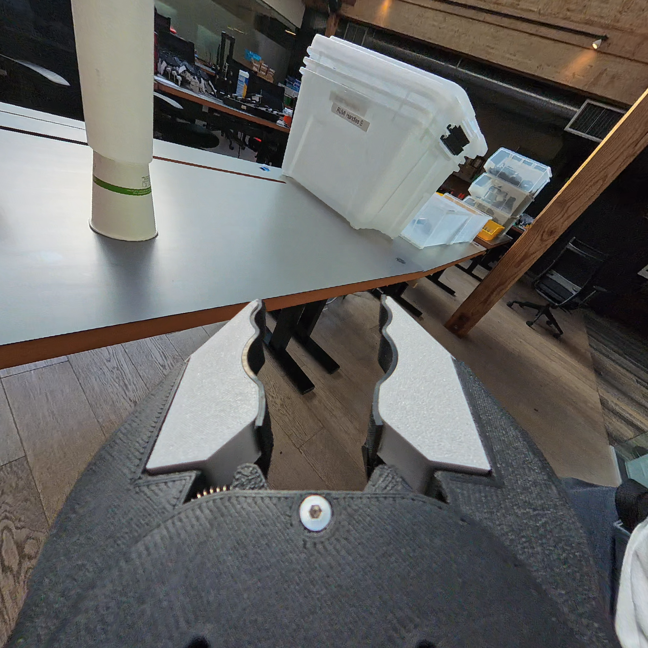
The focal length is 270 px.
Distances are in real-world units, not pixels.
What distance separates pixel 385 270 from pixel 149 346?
1027 millimetres

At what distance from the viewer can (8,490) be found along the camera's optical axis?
27.47 inches

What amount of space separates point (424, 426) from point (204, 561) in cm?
5.3

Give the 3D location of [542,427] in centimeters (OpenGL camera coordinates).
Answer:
(146.1, -68.8, -181.4)

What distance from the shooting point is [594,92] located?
14.974 feet

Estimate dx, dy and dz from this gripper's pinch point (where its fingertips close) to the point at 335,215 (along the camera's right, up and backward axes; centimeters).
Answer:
(4.3, 36.9, -80.5)

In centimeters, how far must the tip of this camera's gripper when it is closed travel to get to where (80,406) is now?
113.1

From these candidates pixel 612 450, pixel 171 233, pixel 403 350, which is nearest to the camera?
pixel 403 350

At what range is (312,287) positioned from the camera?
1.729 ft

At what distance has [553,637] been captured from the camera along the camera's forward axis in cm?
3.7

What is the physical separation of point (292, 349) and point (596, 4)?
24.342 feet

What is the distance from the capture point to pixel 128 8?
0.283 meters

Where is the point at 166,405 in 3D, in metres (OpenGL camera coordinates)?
(-0.044, -0.023, -0.076)

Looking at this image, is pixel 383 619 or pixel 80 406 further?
pixel 80 406

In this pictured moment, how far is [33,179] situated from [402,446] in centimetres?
67.4

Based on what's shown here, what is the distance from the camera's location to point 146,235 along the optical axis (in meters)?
0.437

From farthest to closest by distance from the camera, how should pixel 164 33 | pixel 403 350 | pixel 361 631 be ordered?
pixel 164 33
pixel 403 350
pixel 361 631

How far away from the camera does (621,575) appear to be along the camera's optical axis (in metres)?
0.271

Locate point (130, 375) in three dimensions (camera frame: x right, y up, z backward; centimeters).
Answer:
(-73.6, -19.7, -103.4)

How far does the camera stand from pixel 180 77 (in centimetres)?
178.9

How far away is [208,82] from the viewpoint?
2012 millimetres

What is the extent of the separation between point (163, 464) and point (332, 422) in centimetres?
123.1

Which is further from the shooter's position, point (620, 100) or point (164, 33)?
point (620, 100)

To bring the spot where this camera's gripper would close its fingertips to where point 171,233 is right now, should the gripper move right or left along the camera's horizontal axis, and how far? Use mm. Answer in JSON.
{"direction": "left", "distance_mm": 270}

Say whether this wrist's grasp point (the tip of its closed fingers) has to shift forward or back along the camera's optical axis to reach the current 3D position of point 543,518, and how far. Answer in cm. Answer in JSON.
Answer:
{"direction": "back", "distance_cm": 10.0}

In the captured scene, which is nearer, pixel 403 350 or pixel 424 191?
pixel 403 350

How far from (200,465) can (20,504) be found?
1.055 m
